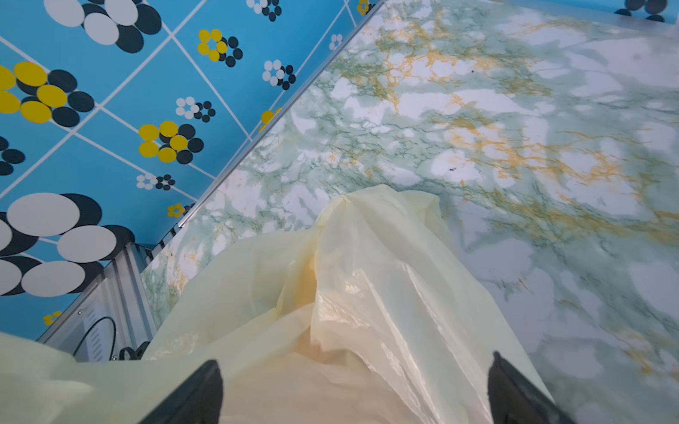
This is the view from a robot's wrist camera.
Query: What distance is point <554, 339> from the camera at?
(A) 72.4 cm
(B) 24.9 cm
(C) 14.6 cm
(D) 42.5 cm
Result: B
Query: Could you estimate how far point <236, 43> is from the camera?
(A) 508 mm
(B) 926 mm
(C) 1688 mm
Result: A
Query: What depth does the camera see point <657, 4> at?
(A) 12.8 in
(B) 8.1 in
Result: A
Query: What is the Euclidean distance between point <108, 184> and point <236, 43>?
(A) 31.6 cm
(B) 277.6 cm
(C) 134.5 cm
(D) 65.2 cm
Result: A
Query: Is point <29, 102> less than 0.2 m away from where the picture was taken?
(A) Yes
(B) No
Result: B
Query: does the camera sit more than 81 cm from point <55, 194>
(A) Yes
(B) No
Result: B
